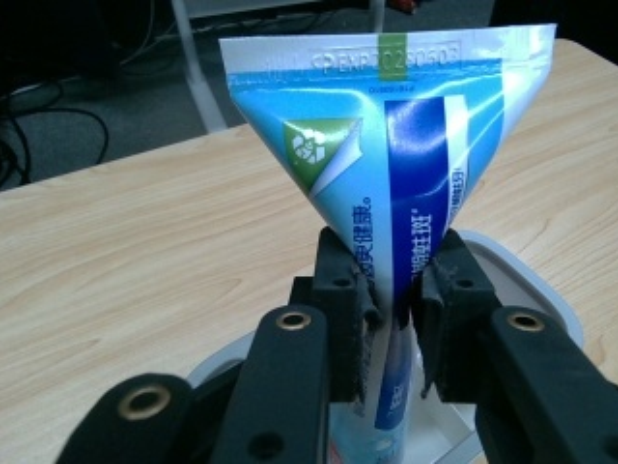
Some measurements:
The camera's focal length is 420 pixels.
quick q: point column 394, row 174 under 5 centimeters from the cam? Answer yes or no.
No.
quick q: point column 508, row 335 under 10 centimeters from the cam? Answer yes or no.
Yes.
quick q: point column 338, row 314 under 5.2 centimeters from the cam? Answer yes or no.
No.
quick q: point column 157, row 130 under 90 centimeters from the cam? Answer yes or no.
No.
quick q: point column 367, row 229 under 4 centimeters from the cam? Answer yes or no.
No.
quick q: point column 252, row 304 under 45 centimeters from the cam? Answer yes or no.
Yes.
